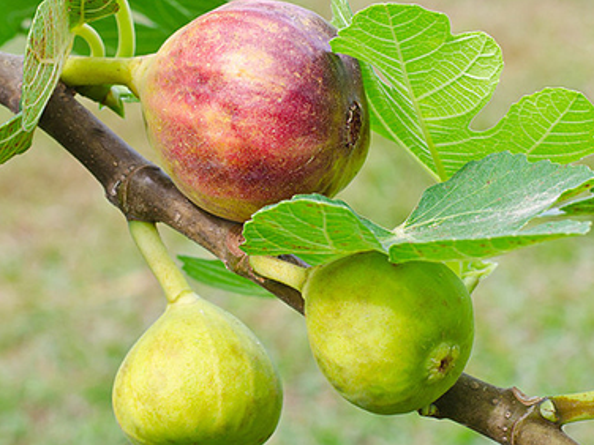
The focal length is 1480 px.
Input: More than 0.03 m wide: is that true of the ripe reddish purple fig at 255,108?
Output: yes
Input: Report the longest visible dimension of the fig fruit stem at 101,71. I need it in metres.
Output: 0.021 m
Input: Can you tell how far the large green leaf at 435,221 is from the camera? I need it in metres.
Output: 0.305 m
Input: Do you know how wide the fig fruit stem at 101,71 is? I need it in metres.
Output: 0.006 m
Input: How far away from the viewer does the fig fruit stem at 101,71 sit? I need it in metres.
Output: 0.351 m
